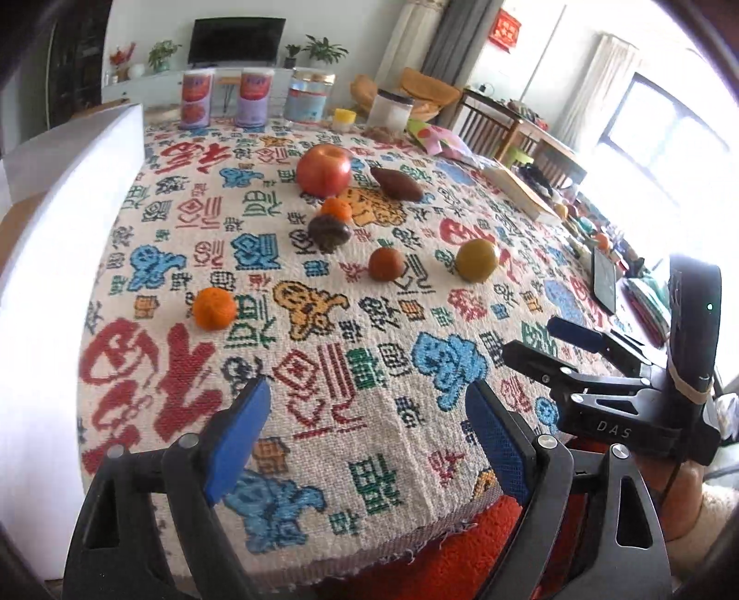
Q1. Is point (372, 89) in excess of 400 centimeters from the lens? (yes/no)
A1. no

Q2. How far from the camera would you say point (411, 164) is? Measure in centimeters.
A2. 49.3 centimeters

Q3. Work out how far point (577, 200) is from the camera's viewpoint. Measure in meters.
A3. 0.903 meters

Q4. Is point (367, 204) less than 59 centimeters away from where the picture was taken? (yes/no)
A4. yes

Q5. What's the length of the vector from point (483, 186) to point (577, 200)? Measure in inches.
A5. 29.8 inches

